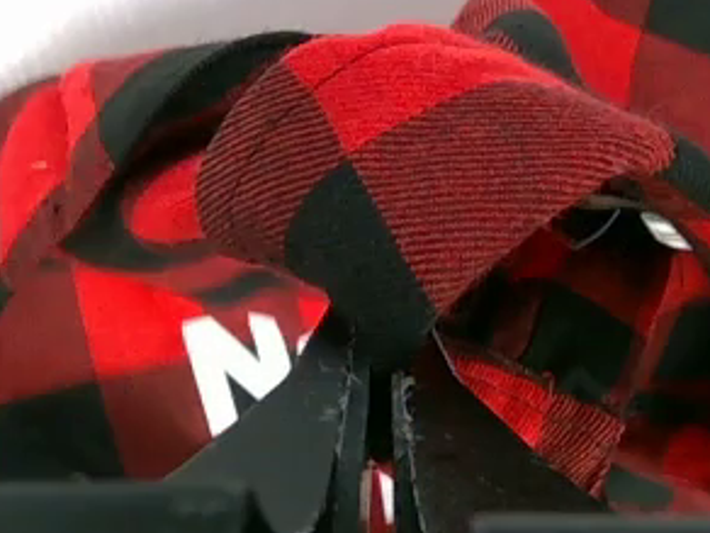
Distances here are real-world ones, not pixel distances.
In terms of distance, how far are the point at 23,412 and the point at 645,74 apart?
211mm

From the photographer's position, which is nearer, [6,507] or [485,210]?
[6,507]

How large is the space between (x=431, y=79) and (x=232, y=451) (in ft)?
0.163

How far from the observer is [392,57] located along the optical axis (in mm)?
114

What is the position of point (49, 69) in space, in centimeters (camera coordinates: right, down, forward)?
(-9.2, -6.0, 28.5)

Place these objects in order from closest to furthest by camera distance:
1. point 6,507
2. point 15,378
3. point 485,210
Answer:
point 6,507 → point 485,210 → point 15,378

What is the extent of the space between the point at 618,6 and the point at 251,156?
15.3 centimetres

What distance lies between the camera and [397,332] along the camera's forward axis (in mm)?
113

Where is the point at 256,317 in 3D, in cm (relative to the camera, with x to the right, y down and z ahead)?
(-3.2, 1.6, 31.4)

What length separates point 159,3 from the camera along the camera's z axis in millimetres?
284

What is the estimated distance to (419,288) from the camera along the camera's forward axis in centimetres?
11.1

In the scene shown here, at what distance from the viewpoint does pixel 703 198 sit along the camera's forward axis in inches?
4.90

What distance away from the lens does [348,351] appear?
0.390ft

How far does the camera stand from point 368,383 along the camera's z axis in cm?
11.1

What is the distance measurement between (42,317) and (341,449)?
0.762 ft

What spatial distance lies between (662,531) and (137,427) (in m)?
0.290

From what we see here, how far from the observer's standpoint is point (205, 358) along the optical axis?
1.031 feet

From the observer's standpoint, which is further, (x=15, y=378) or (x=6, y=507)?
(x=15, y=378)

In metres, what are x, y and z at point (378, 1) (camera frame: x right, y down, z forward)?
(0.007, -0.083, 0.293)

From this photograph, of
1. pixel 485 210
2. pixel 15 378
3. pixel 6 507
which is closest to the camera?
pixel 6 507

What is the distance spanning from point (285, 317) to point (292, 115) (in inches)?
8.01

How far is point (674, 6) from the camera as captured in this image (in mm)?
241
